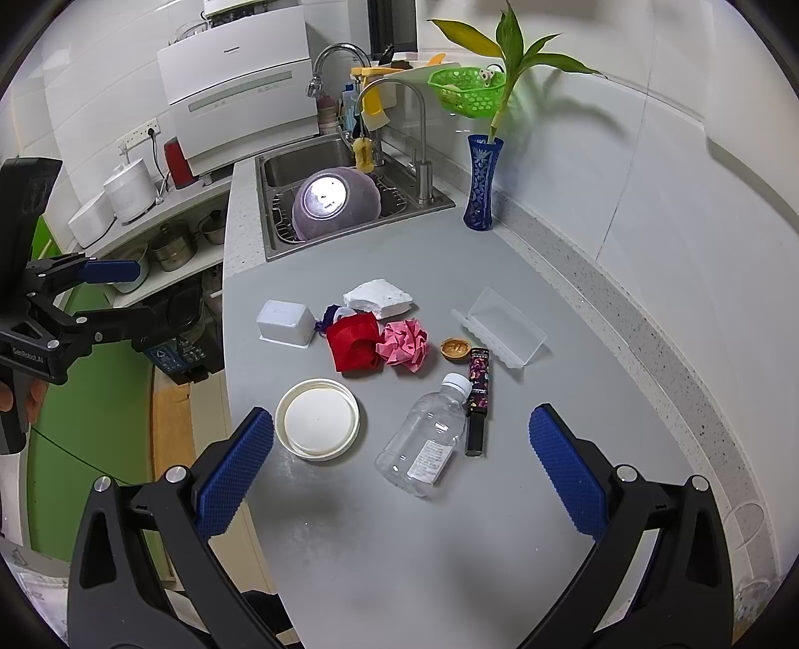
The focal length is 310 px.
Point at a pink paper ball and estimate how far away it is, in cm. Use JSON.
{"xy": [403, 345], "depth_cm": 35.4}
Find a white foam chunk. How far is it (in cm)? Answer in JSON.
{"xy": [378, 297], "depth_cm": 40.1}
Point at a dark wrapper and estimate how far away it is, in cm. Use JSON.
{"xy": [478, 395], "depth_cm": 31.8}
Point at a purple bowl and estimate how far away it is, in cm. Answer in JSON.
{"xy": [333, 202], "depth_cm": 57.6}
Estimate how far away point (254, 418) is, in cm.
9.6
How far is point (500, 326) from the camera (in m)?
0.40
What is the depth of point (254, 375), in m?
0.37
